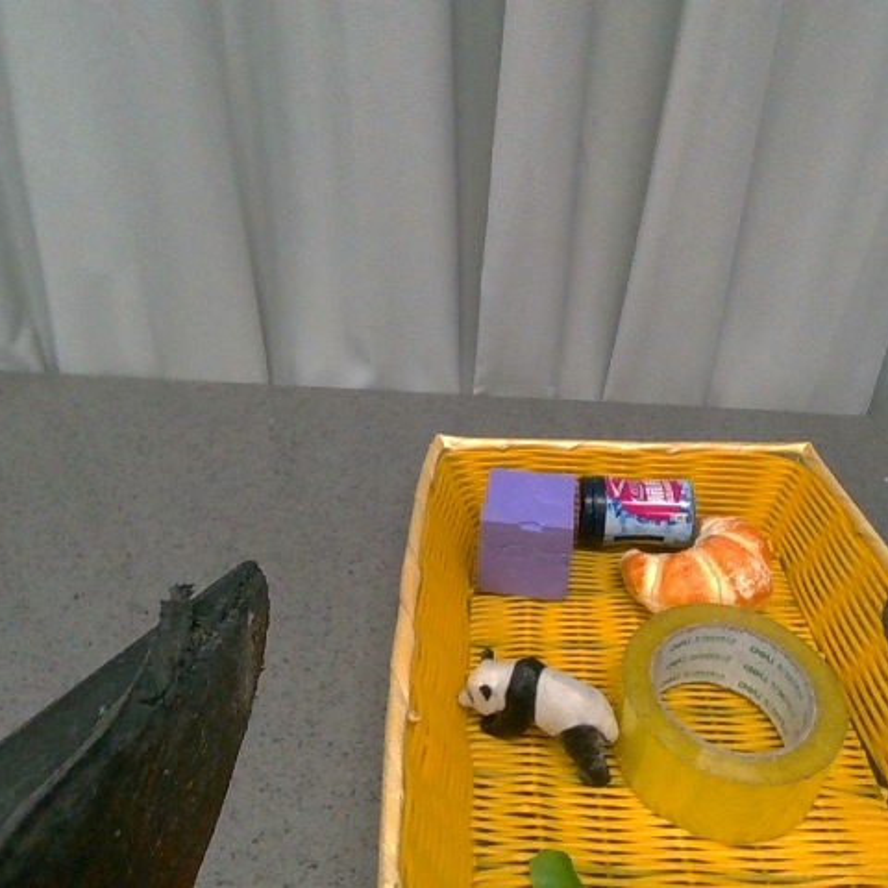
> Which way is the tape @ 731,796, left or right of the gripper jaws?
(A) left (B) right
(B)
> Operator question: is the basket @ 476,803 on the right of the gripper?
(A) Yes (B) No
(B)
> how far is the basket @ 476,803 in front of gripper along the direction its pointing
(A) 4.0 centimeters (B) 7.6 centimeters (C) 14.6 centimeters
(C)
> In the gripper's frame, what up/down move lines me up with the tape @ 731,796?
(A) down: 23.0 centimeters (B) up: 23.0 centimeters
(A)
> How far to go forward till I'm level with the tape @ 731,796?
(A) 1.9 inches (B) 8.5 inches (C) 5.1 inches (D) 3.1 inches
(C)
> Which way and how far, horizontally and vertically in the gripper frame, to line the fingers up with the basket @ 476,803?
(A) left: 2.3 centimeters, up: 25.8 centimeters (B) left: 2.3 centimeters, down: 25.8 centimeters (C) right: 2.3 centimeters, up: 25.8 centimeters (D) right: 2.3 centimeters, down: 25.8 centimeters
(B)
